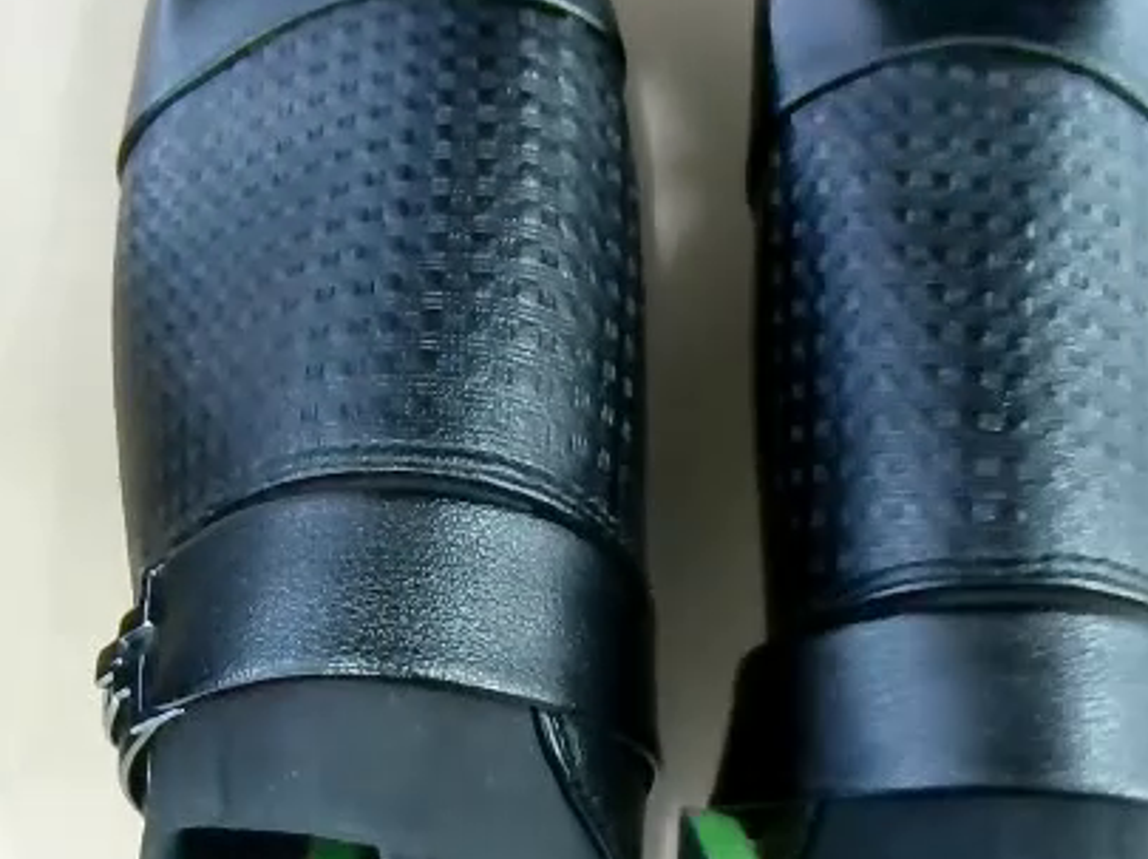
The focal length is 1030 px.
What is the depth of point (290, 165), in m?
0.13
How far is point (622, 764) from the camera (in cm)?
12.3
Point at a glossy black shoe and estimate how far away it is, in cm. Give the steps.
Pixel: (384, 358)
Edges: (131, 527), (639, 527)
Apparent span = 639 − 131 = 508 px
True span ≈ 6.7 cm
Distance = focal length × true span / apparent span = 1030 × 6.7 / 508 = 13.6 cm
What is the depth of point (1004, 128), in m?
0.12
